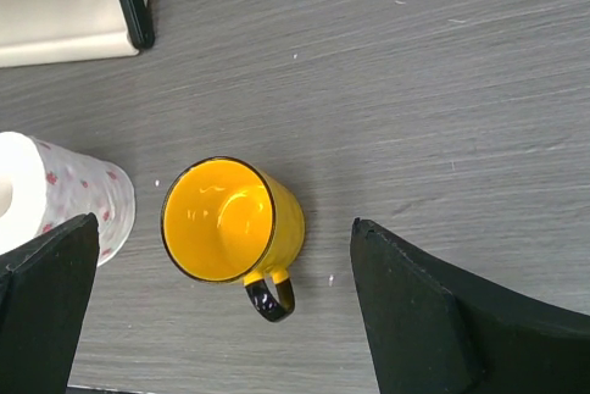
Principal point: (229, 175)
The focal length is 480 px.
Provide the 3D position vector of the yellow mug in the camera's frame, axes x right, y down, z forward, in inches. (0.1, 1.6, 15.8)
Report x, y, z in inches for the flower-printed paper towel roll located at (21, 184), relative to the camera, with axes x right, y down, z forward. (-6.4, 0.3, 14.5)
